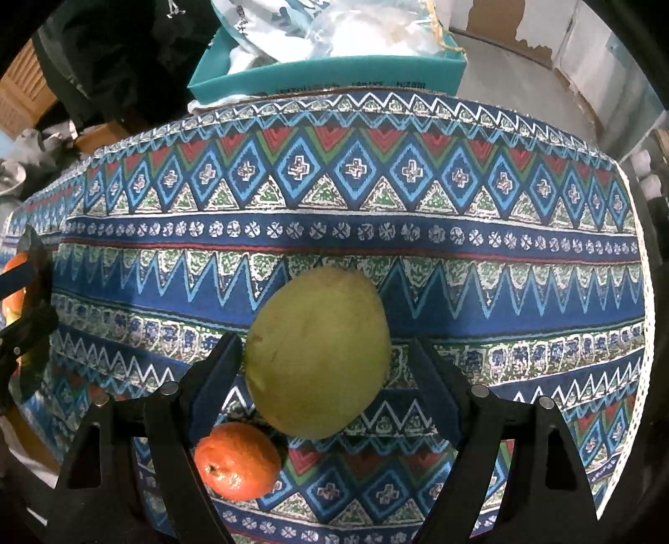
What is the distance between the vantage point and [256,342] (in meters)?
0.103

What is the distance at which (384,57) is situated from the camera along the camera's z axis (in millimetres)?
206

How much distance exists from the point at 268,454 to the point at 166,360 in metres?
0.095

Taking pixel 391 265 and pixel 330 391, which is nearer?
pixel 330 391

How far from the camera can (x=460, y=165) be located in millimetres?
146

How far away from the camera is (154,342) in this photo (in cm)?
15.0

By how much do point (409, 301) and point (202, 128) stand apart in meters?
0.196

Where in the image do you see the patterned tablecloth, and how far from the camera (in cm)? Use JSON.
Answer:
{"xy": [356, 201], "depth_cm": 15.5}

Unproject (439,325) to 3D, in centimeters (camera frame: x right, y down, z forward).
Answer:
(6.7, 3.2, 13.7)

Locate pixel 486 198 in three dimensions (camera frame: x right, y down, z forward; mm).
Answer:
(108, -48, 143)

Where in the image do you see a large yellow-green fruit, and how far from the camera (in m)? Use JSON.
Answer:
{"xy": [317, 351], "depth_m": 0.093}

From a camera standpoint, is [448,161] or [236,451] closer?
[236,451]

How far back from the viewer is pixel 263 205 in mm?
161

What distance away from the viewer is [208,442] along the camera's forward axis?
0.101 m

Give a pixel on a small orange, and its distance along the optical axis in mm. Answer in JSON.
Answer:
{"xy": [238, 460], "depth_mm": 95}

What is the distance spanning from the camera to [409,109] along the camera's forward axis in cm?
14.7

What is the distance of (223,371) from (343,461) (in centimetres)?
9.6

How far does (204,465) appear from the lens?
0.091m

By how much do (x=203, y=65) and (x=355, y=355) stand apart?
15.66 inches

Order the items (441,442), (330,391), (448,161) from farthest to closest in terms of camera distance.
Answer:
1. (448,161)
2. (441,442)
3. (330,391)
